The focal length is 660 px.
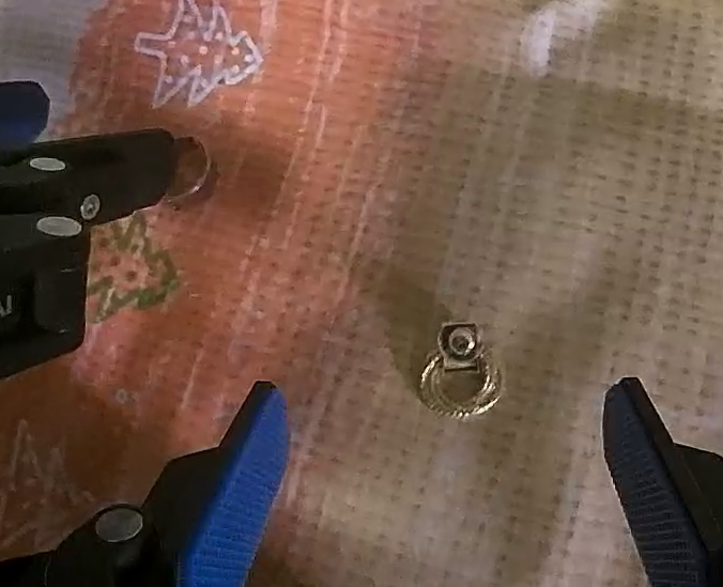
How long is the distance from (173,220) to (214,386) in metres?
0.047

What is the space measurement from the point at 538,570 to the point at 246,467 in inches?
2.92

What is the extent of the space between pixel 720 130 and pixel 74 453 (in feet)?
0.612

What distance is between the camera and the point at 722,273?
0.137 m

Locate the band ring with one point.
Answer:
(198, 180)

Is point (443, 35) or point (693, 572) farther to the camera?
point (443, 35)

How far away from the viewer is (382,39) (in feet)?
0.559

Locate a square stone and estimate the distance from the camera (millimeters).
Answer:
(459, 374), 148 millimeters

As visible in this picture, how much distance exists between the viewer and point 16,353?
0.277 feet

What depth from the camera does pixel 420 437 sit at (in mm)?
147

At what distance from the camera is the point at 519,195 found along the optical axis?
15.4 centimetres

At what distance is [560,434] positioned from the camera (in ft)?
0.455

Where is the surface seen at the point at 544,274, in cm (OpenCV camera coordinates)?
(4.2, -0.4, 14.8)

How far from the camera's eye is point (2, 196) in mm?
95

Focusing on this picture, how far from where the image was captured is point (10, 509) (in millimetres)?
156

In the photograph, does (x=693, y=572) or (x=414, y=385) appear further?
(x=414, y=385)

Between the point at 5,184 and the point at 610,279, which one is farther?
the point at 610,279

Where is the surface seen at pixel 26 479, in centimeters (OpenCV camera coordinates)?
(-9.3, 5.2, 15.8)

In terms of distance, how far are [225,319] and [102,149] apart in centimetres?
5.4
